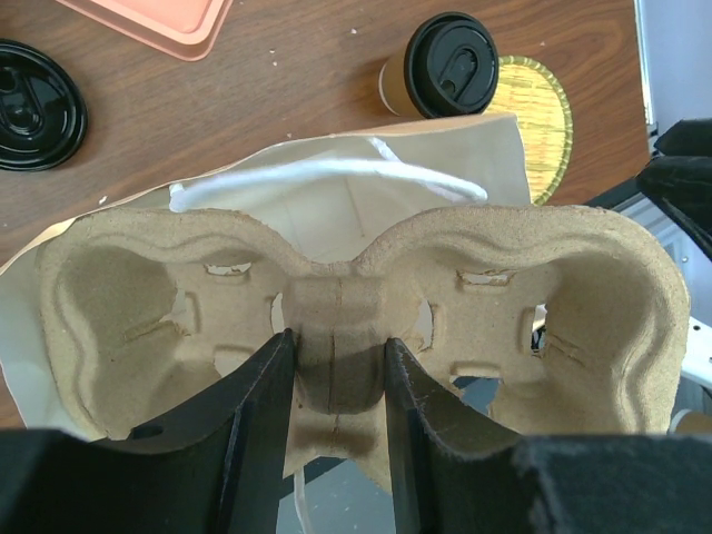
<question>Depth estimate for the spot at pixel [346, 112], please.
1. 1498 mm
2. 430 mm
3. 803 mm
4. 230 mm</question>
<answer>2.</answer>
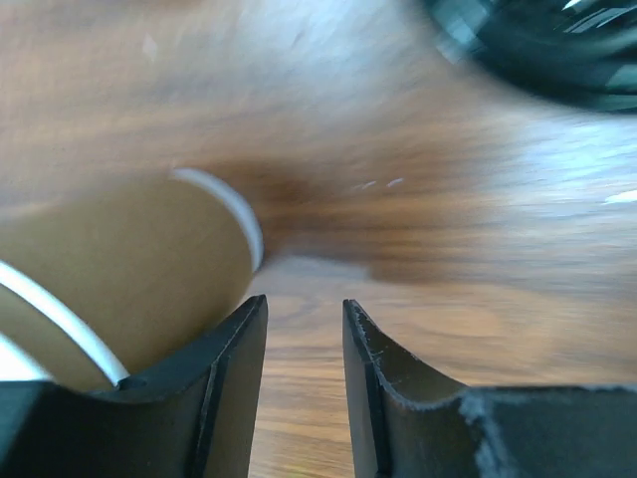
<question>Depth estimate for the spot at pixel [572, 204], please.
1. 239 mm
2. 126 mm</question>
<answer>2.</answer>
